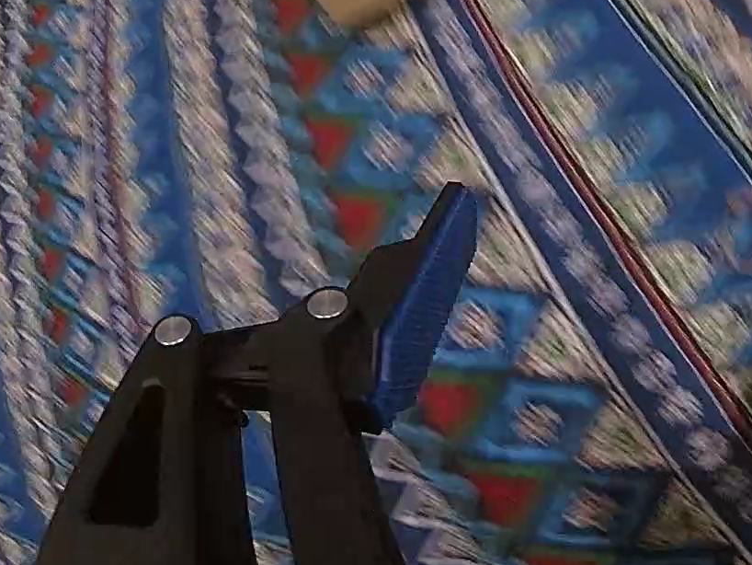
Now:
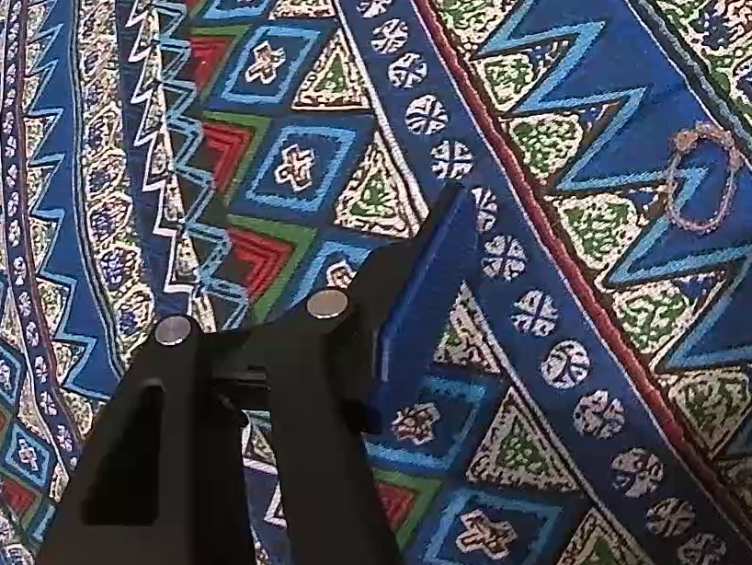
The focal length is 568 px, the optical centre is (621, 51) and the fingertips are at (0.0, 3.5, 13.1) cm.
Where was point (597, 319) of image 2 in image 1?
[678, 338]
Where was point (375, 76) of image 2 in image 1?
[491, 159]
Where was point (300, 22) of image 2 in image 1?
[416, 113]
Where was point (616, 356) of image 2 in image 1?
[692, 364]
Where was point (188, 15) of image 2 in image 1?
[304, 103]
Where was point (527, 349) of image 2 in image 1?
[629, 364]
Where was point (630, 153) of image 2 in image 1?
[696, 213]
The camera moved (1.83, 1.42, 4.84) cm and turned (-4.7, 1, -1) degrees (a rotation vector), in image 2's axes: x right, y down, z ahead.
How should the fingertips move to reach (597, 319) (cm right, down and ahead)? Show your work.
Match in image 1: (678, 338)
Lens distortion: too large to triangulate
Depth ≈ 11.9 cm
Right of the camera ≈ -0.6 cm
Down from the camera ≈ 6.1 cm
From the fingertips = (right, down, depth) - fingertips = (-0.6, 6.1, 11.9) - (0.0, 3.5, 13.1) = (-0.6, 2.6, -1.2) cm
Is that point where the fingertips would close? no
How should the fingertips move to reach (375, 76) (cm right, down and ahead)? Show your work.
Match in image 1: (491, 159)
Lens distortion: too large to triangulate
Depth ≈ 14.7 cm
Right of the camera ≈ -6.8 cm
Down from the camera ≈ 0.7 cm
From the fingertips = (right, down, depth) - fingertips = (-6.8, 0.7, 14.7) - (0.0, 3.5, 13.1) = (-6.8, -2.8, 1.6) cm
Is that point where the fingertips would close? no
